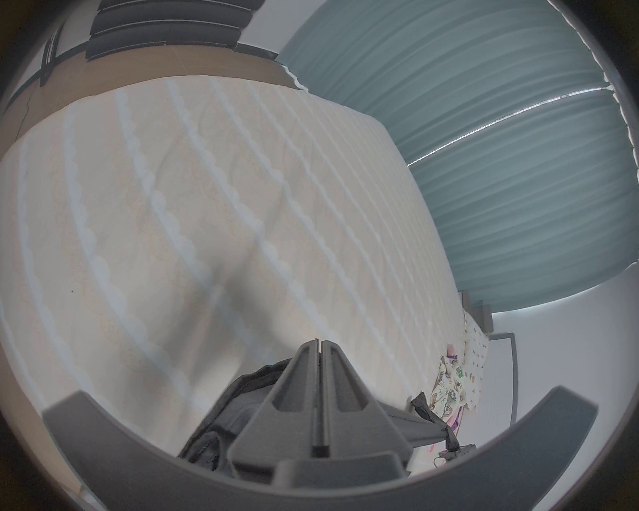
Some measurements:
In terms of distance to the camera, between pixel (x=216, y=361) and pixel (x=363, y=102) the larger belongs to pixel (x=363, y=102).
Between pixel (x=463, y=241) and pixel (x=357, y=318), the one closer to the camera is pixel (x=357, y=318).
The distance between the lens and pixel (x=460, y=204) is 42.8 inches.
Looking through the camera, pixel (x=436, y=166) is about 41.6 inches away.
